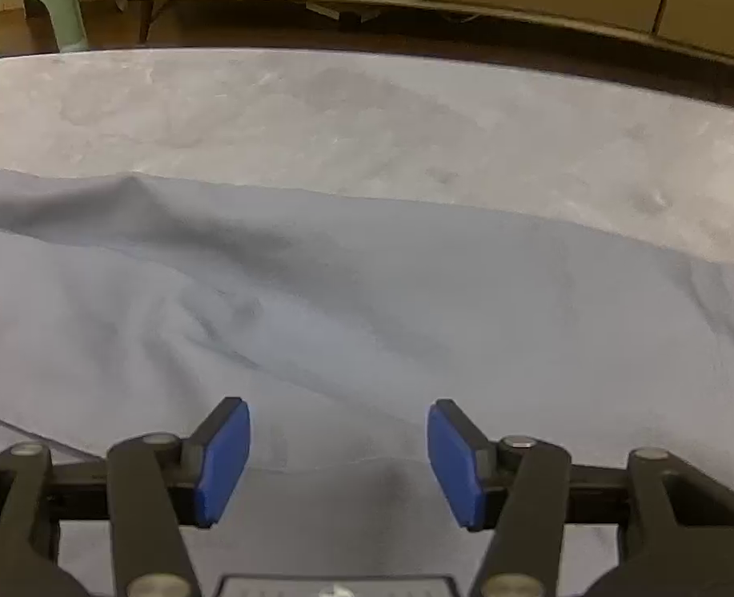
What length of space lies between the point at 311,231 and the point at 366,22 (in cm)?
135.5

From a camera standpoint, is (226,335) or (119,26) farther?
(119,26)

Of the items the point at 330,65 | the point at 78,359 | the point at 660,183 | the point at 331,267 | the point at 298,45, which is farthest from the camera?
the point at 298,45

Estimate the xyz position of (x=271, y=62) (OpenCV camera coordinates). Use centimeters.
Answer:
(-7.2, -18.0, 42.7)

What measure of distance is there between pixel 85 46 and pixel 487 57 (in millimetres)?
1033

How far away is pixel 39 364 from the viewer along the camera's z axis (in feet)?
0.73

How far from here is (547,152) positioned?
1.218 feet

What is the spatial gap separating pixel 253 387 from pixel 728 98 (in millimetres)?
1671

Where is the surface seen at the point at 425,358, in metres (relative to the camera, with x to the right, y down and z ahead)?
(0.024, 0.025, 0.247)

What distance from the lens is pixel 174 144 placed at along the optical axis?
0.35 meters

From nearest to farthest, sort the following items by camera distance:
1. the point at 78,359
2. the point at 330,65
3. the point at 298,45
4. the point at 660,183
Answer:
the point at 78,359 → the point at 660,183 → the point at 330,65 → the point at 298,45

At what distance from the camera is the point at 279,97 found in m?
0.39

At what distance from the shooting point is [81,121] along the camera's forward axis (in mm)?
368

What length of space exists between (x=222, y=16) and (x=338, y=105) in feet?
4.19

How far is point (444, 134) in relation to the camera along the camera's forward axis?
1.231 feet

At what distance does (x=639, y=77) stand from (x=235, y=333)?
147.5cm

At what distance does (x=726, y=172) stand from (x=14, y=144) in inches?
20.18

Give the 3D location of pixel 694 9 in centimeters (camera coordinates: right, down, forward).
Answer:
(79.2, -67.8, 115.0)

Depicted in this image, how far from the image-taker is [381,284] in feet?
0.87

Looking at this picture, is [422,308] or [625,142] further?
[625,142]

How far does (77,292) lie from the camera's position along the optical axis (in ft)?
0.81

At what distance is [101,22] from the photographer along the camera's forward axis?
1439mm

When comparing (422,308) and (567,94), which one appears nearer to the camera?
(422,308)
